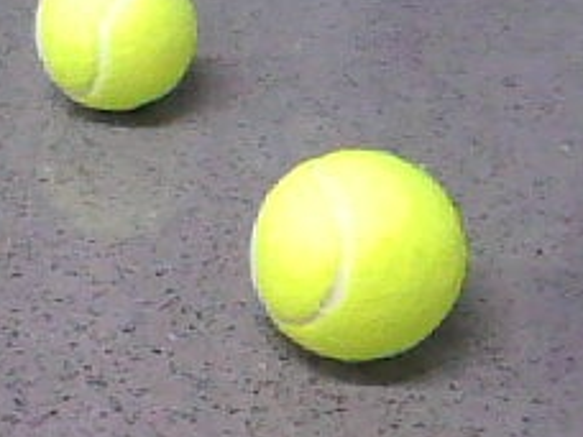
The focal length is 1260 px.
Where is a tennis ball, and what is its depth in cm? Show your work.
Location: (356, 233)
Opposite edges: (251, 254), (466, 254)
Size in the image = 466 - 251 = 215 px
Actual size ~ 6.5 cm
Depth = focal length * actual size / size in the image = 1260 * 6.5 / 215 = 38.1 cm
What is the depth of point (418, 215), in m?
0.376
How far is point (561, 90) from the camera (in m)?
0.568
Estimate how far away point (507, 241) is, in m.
0.464
